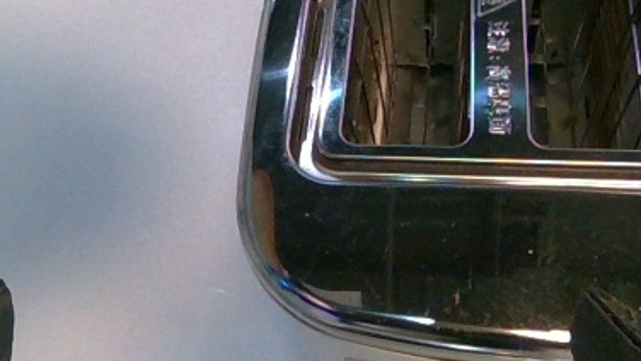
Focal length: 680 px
Which lateral direction increases the gripper's distance from the toaster at (513,113)?
left

moving the gripper 6 cm forward: do the fingertips end up short of the toaster at (513,113)? True or false?
true

